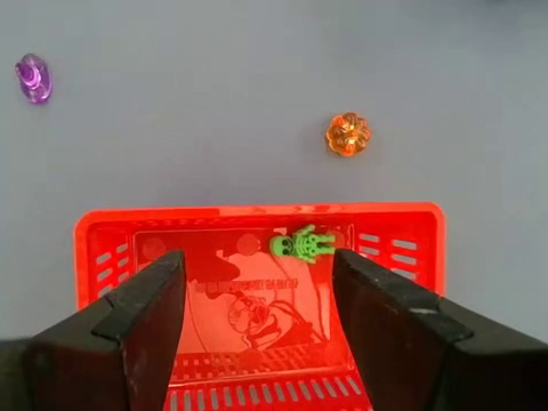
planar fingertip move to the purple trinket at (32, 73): 10.8 cm to the left; 5.3 cm up.
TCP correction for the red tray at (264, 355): 0.9 cm to the right; 9.6 cm down.
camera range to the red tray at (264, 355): 20.6 cm.
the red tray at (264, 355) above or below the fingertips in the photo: Below.
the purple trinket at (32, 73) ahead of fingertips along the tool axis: 9.7 cm.
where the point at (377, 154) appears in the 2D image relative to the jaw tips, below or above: Above.
